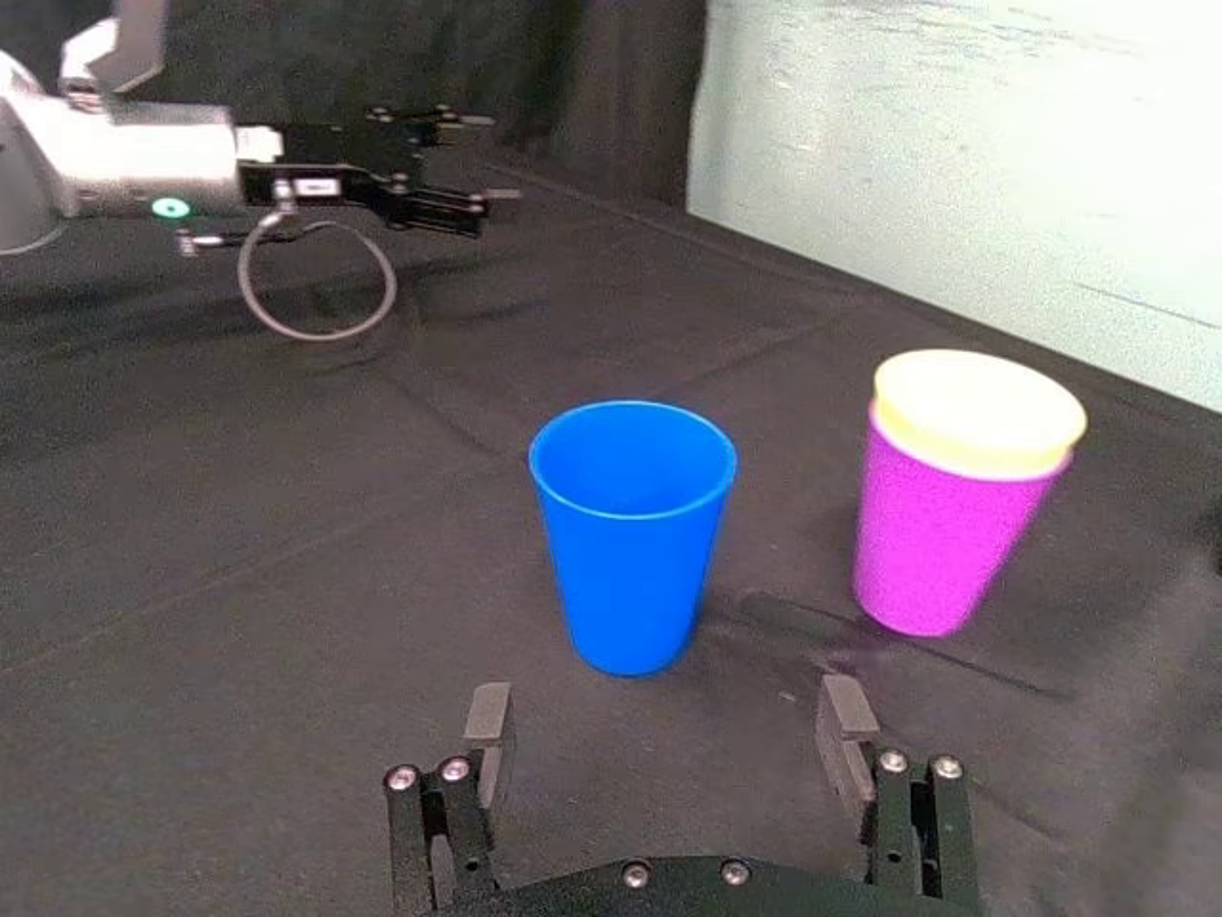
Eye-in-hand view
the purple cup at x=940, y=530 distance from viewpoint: 24.6 centimetres.
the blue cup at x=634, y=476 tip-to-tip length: 9.3 centimetres.
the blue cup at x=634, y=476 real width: 5.4 centimetres.
